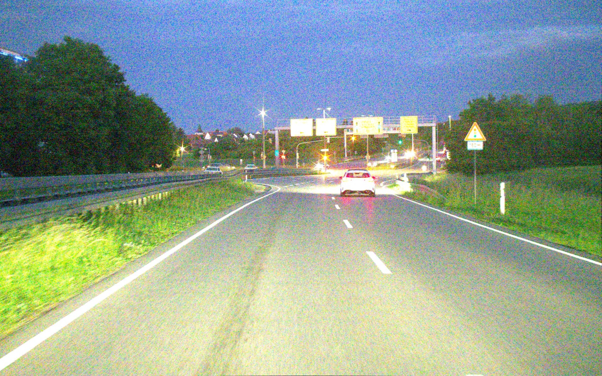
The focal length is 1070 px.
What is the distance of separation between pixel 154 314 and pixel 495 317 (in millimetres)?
3534

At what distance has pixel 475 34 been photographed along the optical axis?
1635 inches

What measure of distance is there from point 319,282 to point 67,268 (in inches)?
130

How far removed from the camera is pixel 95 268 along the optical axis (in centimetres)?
1471

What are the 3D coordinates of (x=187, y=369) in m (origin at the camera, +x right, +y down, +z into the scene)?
(-0.85, 1.41, 8.19)

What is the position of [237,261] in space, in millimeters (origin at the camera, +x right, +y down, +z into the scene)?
(-991, 1244, 17349)

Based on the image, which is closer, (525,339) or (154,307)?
(525,339)

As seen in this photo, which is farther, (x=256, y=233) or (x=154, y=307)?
(x=256, y=233)

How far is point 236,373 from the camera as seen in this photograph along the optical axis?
26.1 ft

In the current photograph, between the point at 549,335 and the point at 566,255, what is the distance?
9.64 metres

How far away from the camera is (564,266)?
55.9ft

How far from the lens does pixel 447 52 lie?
137 feet

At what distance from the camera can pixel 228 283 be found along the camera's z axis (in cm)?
1405

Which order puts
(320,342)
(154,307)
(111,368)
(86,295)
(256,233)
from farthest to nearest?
(256,233) → (86,295) → (154,307) → (320,342) → (111,368)

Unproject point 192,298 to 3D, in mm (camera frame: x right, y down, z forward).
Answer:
(-1231, 1316, 12437)

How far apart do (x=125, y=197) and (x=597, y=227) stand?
1154 cm

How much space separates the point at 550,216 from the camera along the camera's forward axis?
31874 mm

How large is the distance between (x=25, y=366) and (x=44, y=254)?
591 cm

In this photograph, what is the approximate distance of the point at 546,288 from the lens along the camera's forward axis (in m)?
13.9

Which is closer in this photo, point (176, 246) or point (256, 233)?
point (176, 246)

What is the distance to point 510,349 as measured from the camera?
30.3ft

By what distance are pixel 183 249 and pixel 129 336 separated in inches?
386

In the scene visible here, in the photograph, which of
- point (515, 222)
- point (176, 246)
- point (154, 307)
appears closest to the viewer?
point (154, 307)
